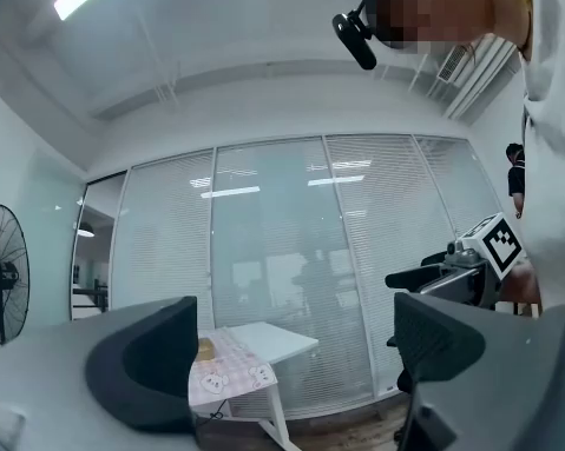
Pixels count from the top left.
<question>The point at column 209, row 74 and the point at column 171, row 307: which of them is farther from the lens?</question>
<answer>The point at column 209, row 74.</answer>
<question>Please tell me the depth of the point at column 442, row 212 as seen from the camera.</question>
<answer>1.33 metres.</answer>
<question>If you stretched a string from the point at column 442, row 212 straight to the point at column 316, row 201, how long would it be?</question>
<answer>1.29 metres.</answer>
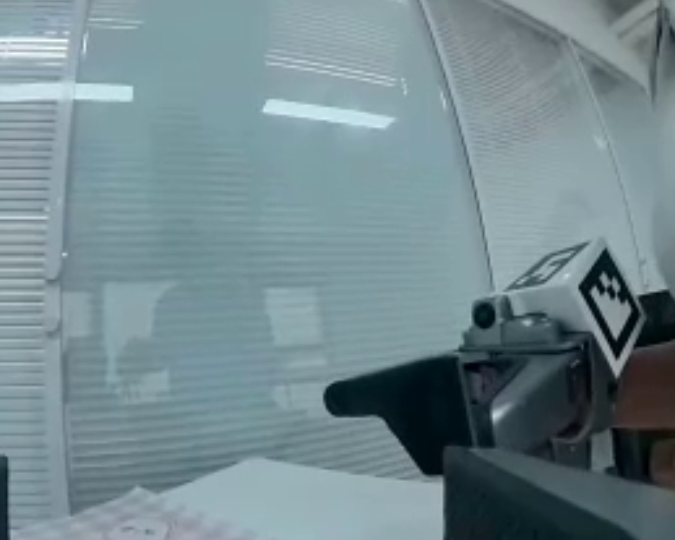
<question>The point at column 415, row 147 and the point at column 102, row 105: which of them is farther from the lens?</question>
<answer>The point at column 415, row 147.</answer>
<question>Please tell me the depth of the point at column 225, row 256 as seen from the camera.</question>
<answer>0.79 metres.</answer>
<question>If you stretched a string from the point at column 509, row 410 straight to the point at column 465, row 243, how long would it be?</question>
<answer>1.02 metres.</answer>
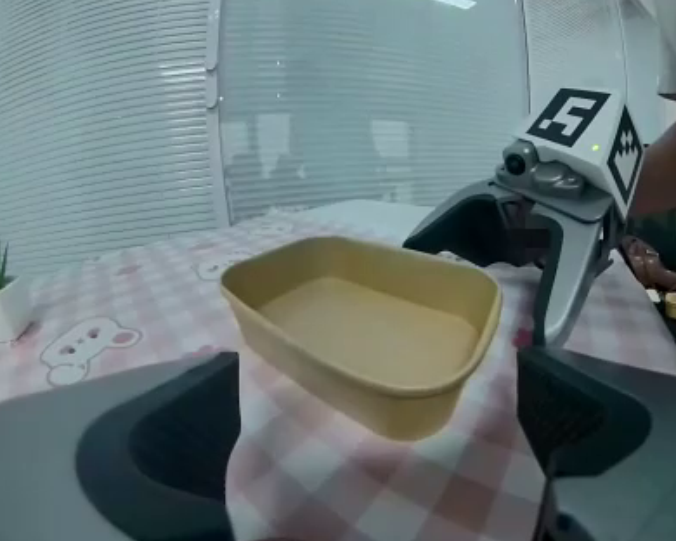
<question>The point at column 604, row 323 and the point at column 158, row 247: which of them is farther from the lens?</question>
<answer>The point at column 158, row 247.</answer>
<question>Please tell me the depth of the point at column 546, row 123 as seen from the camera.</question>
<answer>0.14 metres.</answer>
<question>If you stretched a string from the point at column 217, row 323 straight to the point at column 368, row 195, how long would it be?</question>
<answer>0.63 metres.</answer>
